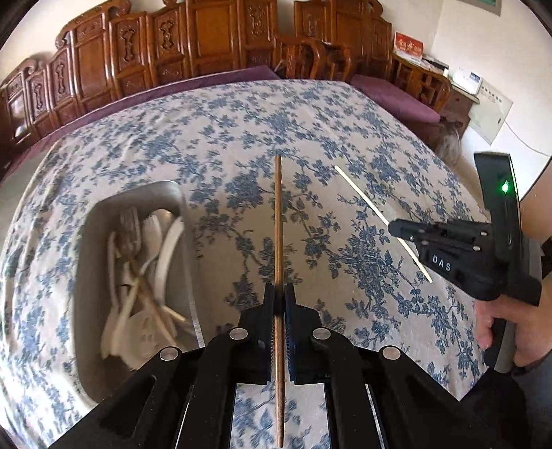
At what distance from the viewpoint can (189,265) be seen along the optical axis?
6.64 inches

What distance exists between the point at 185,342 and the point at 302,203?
0.20m

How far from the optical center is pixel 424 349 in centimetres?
16.8

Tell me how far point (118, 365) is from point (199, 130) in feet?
1.28

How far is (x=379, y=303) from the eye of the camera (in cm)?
20.2

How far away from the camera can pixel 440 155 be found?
4.175 ft

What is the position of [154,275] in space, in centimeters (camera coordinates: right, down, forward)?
(-12.0, 4.8, 19.3)

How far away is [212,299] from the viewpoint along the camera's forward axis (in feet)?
0.65

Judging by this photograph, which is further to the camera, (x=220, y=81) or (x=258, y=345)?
(x=220, y=81)

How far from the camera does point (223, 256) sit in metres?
0.23

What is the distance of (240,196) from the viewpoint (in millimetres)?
277

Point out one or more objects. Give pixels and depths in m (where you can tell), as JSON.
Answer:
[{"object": "fork", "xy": [128, 227], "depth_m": 0.224}, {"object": "tray", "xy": [97, 263], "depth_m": 0.187}, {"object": "brown chopstick", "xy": [278, 241]}, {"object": "cloth", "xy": [243, 132], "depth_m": 0.373}, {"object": "pale chopstick", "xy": [367, 201], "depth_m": 0.287}]

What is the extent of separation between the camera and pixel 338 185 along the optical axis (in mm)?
302

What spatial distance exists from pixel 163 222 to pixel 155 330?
0.12 metres

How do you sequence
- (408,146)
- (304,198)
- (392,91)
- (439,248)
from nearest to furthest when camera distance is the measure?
(439,248) → (304,198) → (408,146) → (392,91)

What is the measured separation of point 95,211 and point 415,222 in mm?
356

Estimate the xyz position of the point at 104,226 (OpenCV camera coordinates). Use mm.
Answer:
(-205, 0, 211)

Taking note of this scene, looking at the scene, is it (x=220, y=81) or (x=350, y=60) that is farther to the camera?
(x=220, y=81)
